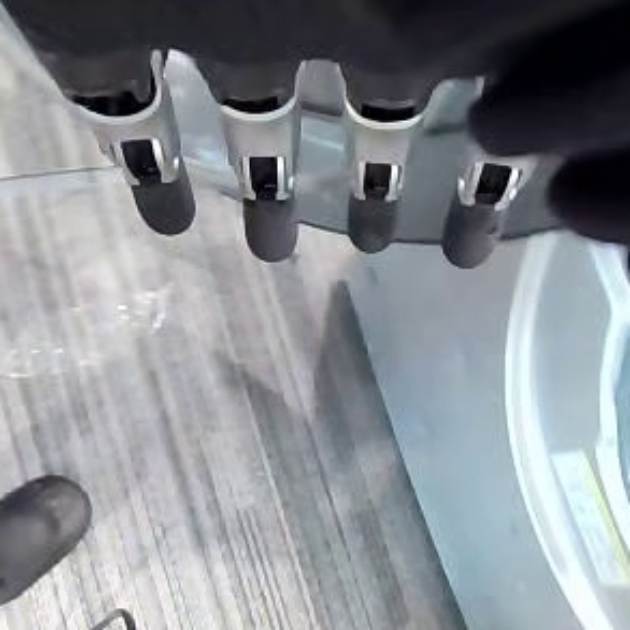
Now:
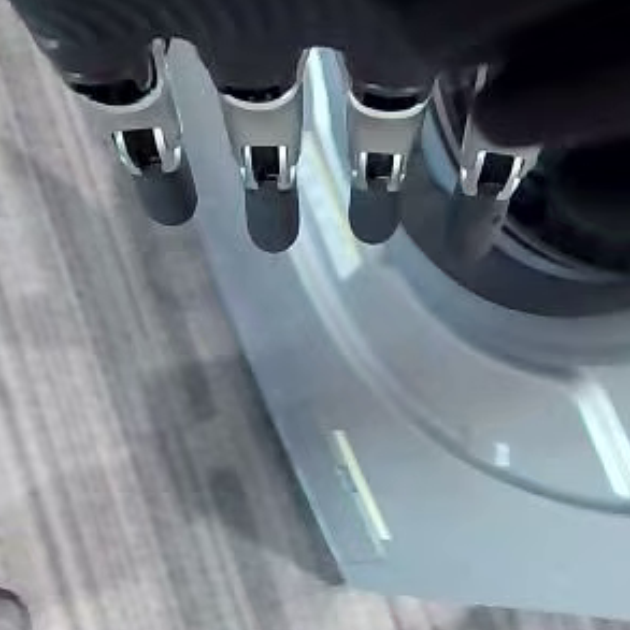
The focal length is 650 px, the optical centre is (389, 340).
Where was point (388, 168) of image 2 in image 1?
on the gripper
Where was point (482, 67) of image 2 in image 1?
on the gripper
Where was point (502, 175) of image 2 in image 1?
on the gripper
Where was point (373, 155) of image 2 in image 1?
on the gripper
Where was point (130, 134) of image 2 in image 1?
on the gripper
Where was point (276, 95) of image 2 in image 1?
on the gripper
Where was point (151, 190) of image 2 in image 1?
on the gripper
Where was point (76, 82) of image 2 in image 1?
on the gripper
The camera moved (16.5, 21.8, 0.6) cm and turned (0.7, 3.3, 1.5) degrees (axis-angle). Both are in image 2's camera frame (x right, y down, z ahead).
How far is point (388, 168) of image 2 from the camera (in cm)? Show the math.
In image 1: it moves with the camera, so can't triangulate
Depth ≈ 15.5 cm
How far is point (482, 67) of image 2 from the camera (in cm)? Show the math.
In image 1: it moves with the camera, so can't triangulate
Depth ≈ 7.7 cm
